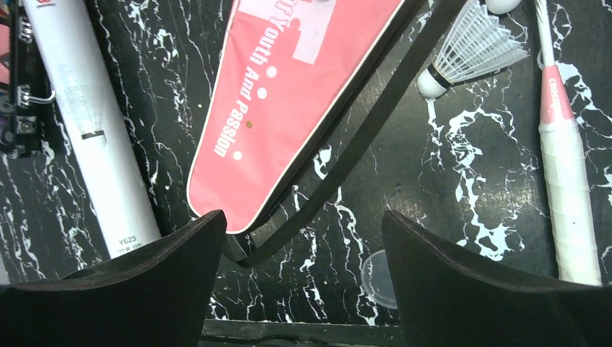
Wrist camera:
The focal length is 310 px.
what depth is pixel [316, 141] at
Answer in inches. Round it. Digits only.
13
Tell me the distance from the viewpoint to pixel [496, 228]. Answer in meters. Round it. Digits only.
0.29
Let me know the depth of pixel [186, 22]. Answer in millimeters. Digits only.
373
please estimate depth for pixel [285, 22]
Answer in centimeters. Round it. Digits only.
32
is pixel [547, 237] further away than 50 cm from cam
No.
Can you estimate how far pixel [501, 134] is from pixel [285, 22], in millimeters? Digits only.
232
